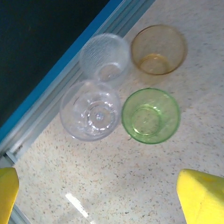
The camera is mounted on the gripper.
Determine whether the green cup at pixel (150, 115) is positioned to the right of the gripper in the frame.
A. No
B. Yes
B. Yes
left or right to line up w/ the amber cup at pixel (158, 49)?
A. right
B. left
A. right
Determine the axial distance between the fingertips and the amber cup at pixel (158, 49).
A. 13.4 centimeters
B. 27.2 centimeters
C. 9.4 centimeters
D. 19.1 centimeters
B. 27.2 centimeters
